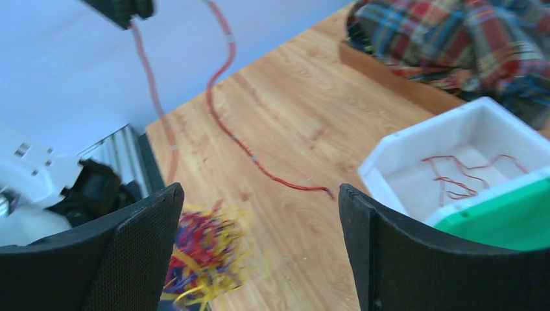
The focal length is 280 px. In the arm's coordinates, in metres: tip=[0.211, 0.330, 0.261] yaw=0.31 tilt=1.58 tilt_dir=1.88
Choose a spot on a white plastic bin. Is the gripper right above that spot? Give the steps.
White plastic bin: pixel (476, 132)
Where the gripper would land: (323, 303)
Error right in the image: about 0.236 m
Error up in the image: about 0.189 m
Image right, in the arm's axes = (cos(yaw), sin(yaw)) = (cos(0.31), sin(0.31)) = (0.952, 0.305)
Image up, in the arm's axes = (-sin(yaw), cos(yaw)) = (-0.305, 0.952)
Move = error right * image right + error up * image up = 0.236 * (0.952, 0.305) + 0.189 * (-0.305, 0.952) = (0.167, 0.252) m
Goal = tip + move = (0.211, 0.330) + (0.167, 0.252) = (0.378, 0.582) m
Distance to move = sqrt(0.167^2 + 0.252^2) = 0.302 m
Lined up (within 0.02 m)? 0.302 >= 0.02, so no
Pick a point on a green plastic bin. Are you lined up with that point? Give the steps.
Green plastic bin: pixel (506, 223)
Where the gripper would land: (323, 303)
Error right in the image: about 0.215 m
Error up in the image: about 0.062 m
Image right, in the arm's axes = (cos(yaw), sin(yaw)) = (cos(0.31), sin(0.31)) = (0.952, 0.305)
Image up, in the arm's axes = (-sin(yaw), cos(yaw)) = (-0.305, 0.952)
Move = error right * image right + error up * image up = 0.215 * (0.952, 0.305) + 0.062 * (-0.305, 0.952) = (0.186, 0.125) m
Goal = tip + move = (0.211, 0.330) + (0.186, 0.125) = (0.397, 0.455) m
Distance to move = sqrt(0.186^2 + 0.125^2) = 0.224 m
Lined up (within 0.02 m)? 0.224 >= 0.02, so no
